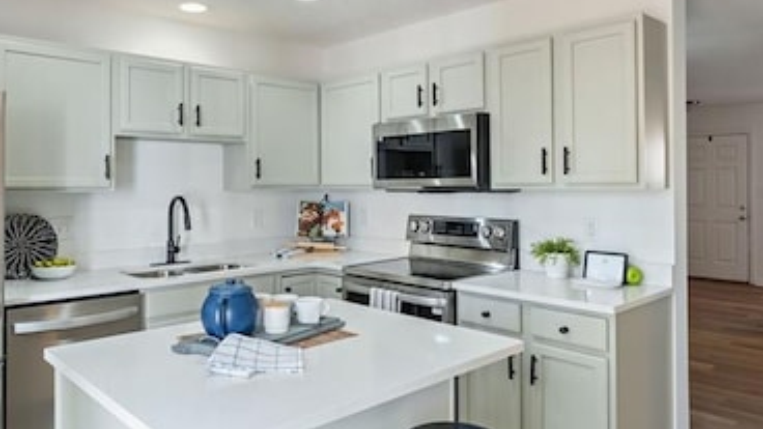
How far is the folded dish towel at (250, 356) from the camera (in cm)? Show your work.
Opposite edges: (209, 355), (303, 370)
Actual span ≈ 25.4 cm
Apparent span = √((303 - 209)² + (370 - 355)²) = 95 px
Focal length ≈ 590 px
Distance from the camera = focal length × actual span / apparent span = 590 × 25.4 / 95 = 157.7 cm
